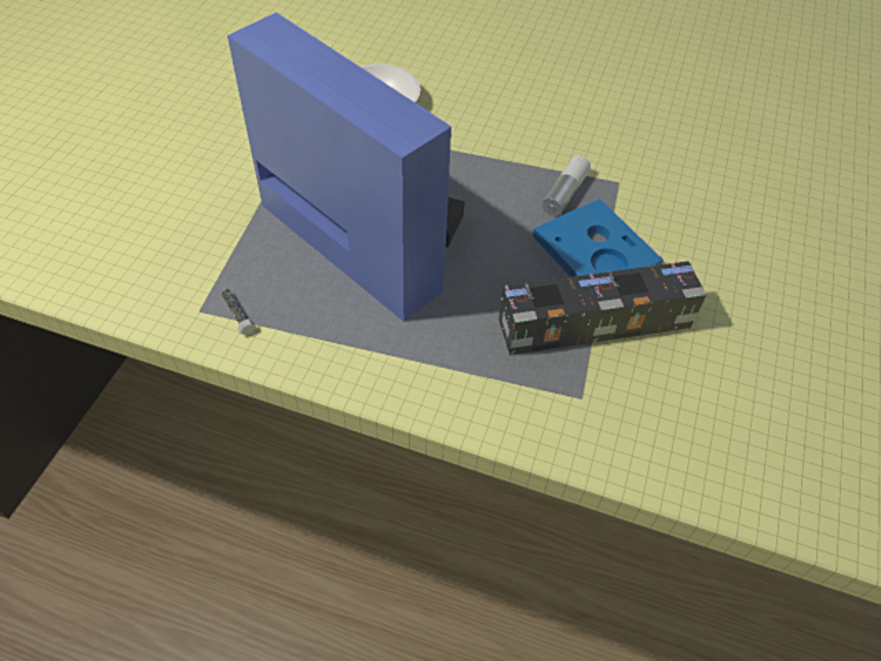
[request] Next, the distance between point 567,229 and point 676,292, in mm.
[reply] approx. 130 mm
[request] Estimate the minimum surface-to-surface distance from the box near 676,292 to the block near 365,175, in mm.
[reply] approx. 56 mm
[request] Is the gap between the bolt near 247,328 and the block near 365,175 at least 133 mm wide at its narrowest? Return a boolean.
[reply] false
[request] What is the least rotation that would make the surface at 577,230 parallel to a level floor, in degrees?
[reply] approx. 0°
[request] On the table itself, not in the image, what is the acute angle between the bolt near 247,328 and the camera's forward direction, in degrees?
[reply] approx. 34°
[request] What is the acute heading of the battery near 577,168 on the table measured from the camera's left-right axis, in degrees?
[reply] approx. 61°
